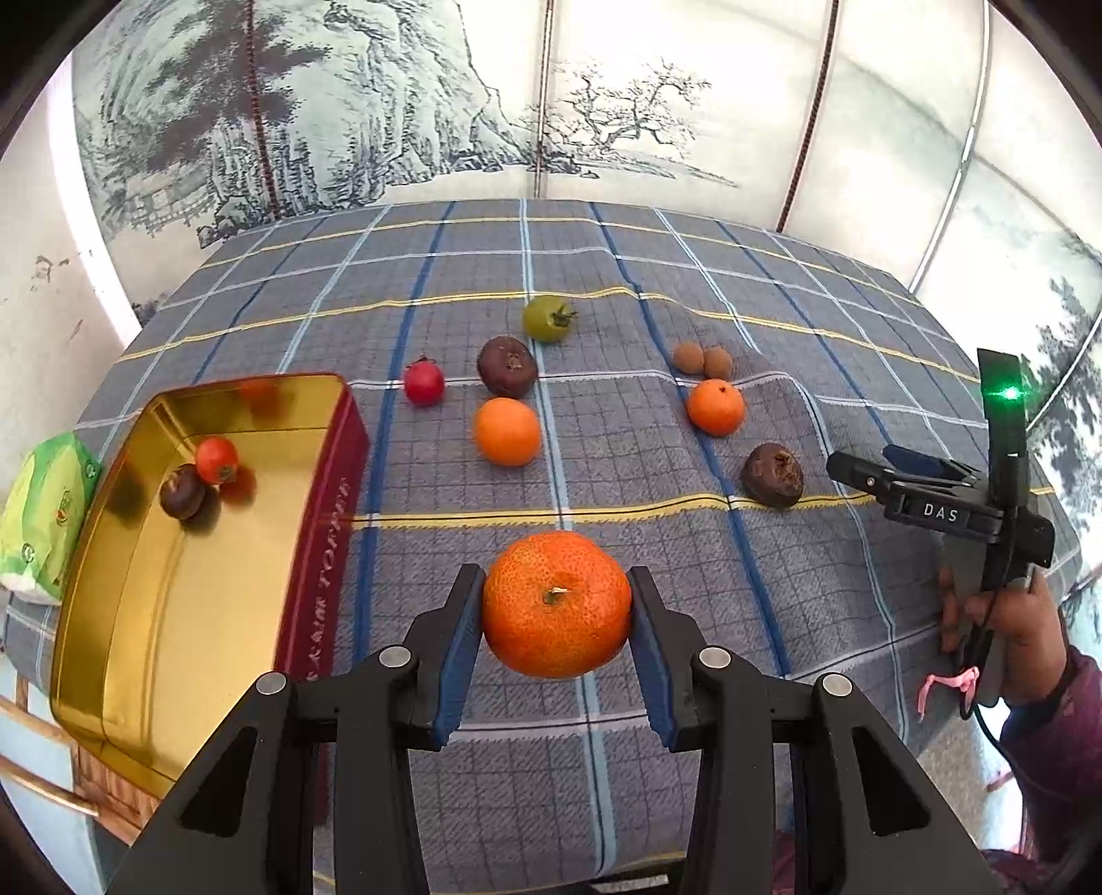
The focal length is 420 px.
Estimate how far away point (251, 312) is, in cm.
34.0
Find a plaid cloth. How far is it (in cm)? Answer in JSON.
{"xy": [552, 784], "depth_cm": 14.3}
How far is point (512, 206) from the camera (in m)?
0.522
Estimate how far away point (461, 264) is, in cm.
39.6
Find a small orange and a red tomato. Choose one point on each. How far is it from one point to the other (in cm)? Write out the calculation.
Small orange: at (717, 408), depth ≈ 25.4 cm
Red tomato: at (422, 380), depth ≈ 25.3 cm
Offset in the image plane ≈ 18.7 cm
Depth offset = 25.4 − 25.3 = 0.1 cm
Total distance = √(offset in the image plane² + depth offset²) = √(18.7² + 0.1²) = 18.7 cm
